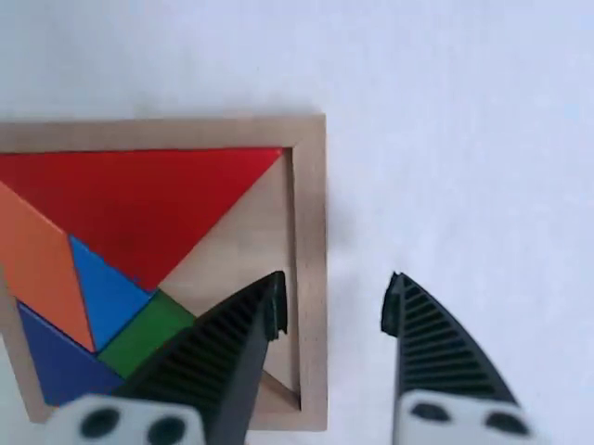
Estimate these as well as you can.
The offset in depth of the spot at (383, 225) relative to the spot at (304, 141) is 2 centimetres.
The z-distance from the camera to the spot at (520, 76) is 14 centimetres.
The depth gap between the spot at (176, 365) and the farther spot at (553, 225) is 6 centimetres.
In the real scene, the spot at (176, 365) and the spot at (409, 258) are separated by 10 centimetres, point to point.
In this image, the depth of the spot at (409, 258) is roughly 16 centimetres.
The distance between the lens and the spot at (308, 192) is 14 centimetres.
